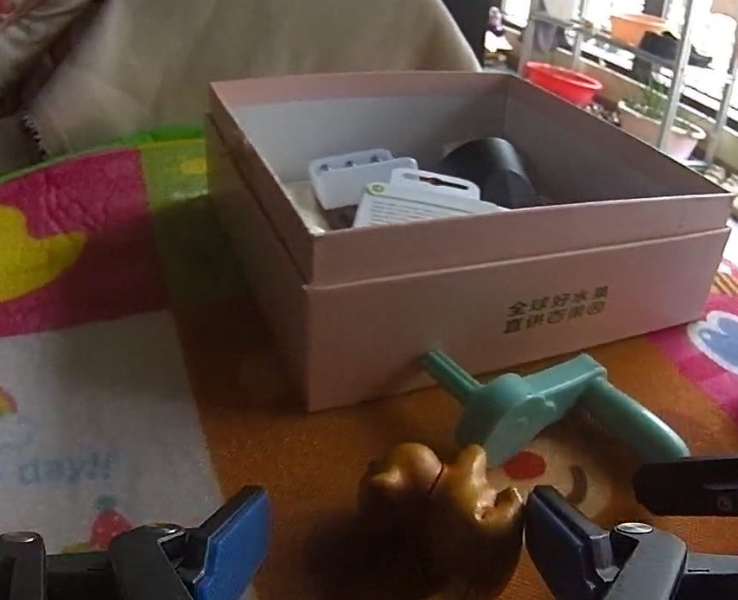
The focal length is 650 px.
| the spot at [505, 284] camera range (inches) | 8.6 |
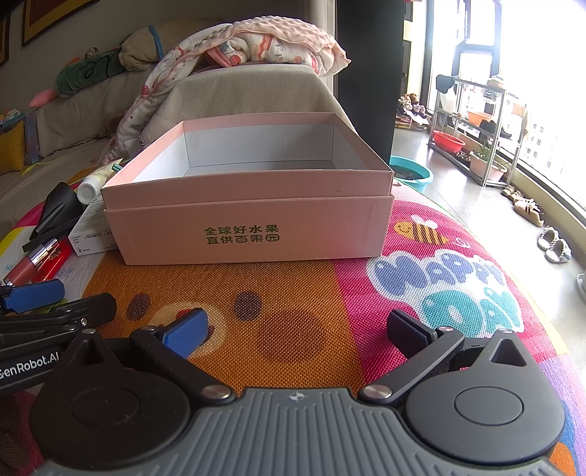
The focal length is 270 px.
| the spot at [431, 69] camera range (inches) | 103.9 |
